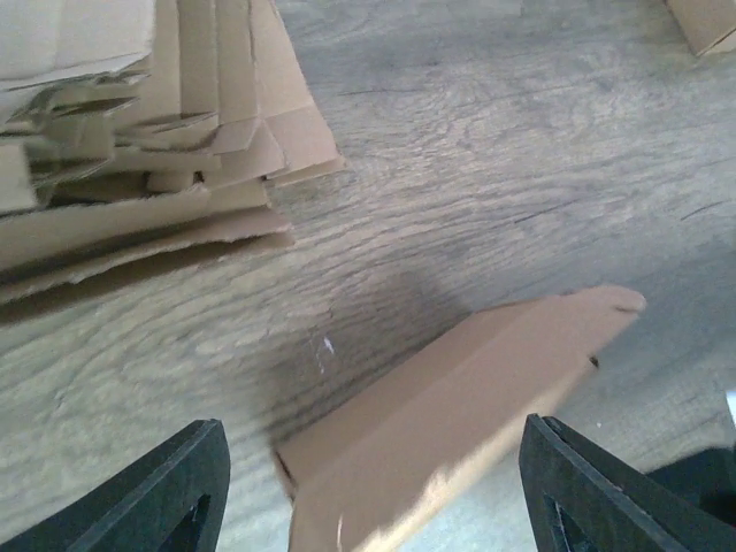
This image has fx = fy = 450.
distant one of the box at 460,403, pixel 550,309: pixel 550,309
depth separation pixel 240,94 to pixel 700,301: 0.121 metres
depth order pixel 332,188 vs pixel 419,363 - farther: pixel 332,188
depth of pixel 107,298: 0.278 metres
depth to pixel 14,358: 0.257 metres
